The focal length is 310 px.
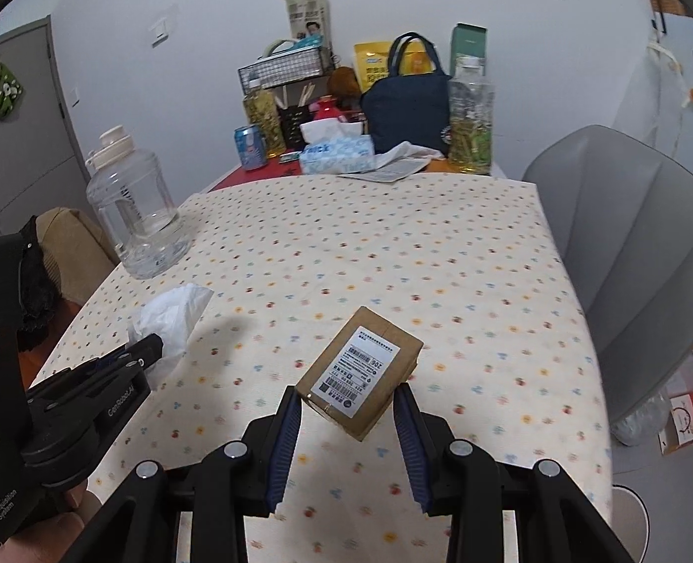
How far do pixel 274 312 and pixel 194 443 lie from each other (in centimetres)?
14.6

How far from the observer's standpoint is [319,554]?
0.127m

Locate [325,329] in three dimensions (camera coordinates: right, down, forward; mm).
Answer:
(-19, 42, 269)

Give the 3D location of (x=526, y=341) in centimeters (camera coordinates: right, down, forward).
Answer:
(15.7, 4.8, 22.9)

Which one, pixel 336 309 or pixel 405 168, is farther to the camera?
pixel 405 168

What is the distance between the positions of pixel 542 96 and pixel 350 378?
41.25 inches

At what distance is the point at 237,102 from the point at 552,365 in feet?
3.729

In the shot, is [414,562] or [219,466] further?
[414,562]

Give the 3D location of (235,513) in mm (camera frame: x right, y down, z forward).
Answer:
(-24, 49, 48)

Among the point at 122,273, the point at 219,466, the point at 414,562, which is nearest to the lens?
the point at 219,466

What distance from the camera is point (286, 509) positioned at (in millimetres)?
152

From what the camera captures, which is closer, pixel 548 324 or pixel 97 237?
pixel 548 324

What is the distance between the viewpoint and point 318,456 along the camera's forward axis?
0.591ft

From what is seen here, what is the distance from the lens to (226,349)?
0.266 meters

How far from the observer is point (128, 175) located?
12.30 inches

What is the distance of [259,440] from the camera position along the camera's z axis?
0.078m

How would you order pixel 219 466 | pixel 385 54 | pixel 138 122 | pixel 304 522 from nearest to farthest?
pixel 219 466
pixel 304 522
pixel 385 54
pixel 138 122

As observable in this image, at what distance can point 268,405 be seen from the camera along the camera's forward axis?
215 mm

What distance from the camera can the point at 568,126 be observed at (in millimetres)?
709

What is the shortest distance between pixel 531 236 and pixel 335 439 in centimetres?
34.7

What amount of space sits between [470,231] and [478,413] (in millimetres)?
249

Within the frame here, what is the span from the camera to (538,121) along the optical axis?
2.428 ft

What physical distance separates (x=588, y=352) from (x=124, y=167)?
569mm
